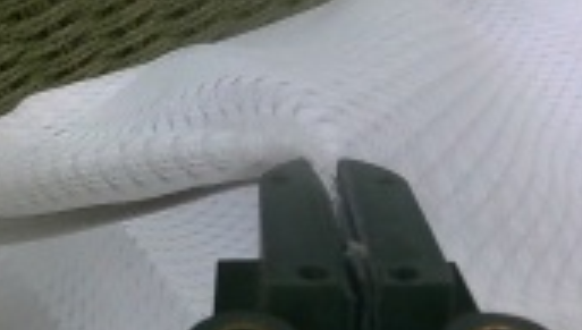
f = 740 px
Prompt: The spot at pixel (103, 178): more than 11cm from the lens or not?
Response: yes

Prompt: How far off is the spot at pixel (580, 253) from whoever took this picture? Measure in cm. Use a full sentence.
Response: The distance between the lens and the spot at pixel (580, 253) is 23.0cm.

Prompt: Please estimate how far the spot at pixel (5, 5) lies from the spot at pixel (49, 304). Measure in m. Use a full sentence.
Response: Measured in 3D, the distance from the spot at pixel (5, 5) to the spot at pixel (49, 304) is 0.114m.

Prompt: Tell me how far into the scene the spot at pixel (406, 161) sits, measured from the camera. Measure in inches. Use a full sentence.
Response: From the lens, the spot at pixel (406, 161) is about 10.3in away.

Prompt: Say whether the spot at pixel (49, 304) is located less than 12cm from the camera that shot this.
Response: no

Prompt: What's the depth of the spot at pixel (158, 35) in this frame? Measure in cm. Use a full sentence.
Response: The estimated depth of the spot at pixel (158, 35) from the camera is 31.3cm.

